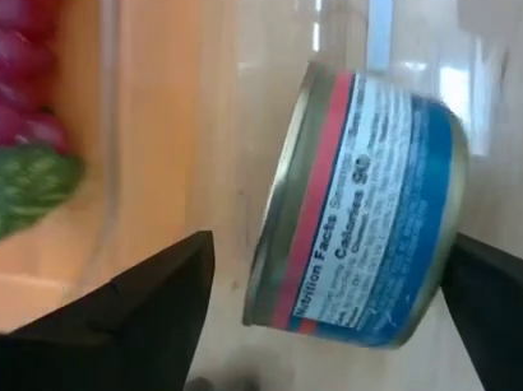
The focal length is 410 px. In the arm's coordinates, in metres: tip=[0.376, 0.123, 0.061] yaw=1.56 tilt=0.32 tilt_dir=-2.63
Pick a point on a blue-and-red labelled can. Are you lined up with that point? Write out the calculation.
Blue-and-red labelled can: pixel (357, 206)
Going straight down, the gripper lands at: (328, 244)
Offset right in the picture ≈ 0.008 m
Offset up in the picture ≈ 0.013 m
Picture right, in the arm's axes = (cos(yaw), sin(yaw)) = (cos(1.56), sin(1.56)) = (0.011, 1.000)
Picture up, in the arm's axes = (-sin(yaw), cos(yaw)) = (-1.000, 0.011)
Move = offset right × picture right + offset up × picture up = 0.008 × (0.011, 1.000) + 0.013 × (-1.000, 0.011) = (-0.013, 0.008) m
Target = tip + move = (0.376, 0.123) + (-0.013, 0.008) = (0.363, 0.131) m
Length of the move = √((-0.013)² + 0.008²) = 0.015 m
Lined up (within 0.02 m)? 0.015 < 0.02, so yes
